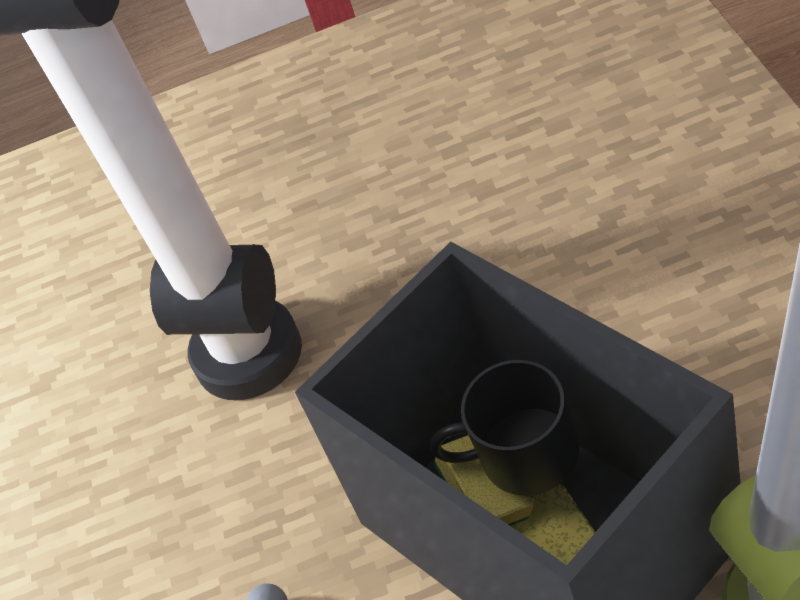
Q1. What's the spatial distance between the spot at pixel (x=437, y=423) and the mug seen at (x=515, y=419)? Tell me briefly.
A1. Somewhere around 0.10 metres.

Q2. How far into the scene is the spot at pixel (x=405, y=504), counting from the camera? Tell me briefly.
A2. It's roughly 1.12 metres from the lens.

Q3. What's the distance to the spot at pixel (x=501, y=208) from the camera position? Tell me briefly.
A3. I'd say 1.51 metres.

Q4. Checking: how far is the spot at pixel (x=501, y=208) from the spot at pixel (x=656, y=206)? Tell me briefly.
A4. Around 0.17 metres.

Q5. Where along the depth axis is the mug seen at (x=515, y=419), counting from the camera? Tell me briefly.
A5. Looks like 1.22 metres.

Q6. please estimate depth for the spot at pixel (x=656, y=206)
Tell me briefly.
A6. 1.46 metres, roughly.

Q7. Guess how far the spot at pixel (x=350, y=344) is from the lens. Tell me briefly.
A7. Its depth is about 1.14 metres.

Q8. Measure the straight-line distance from the spot at pixel (x=17, y=176) to the spot at pixel (x=706, y=546). Tell me briefly.
A8. My estimate is 1.07 metres.

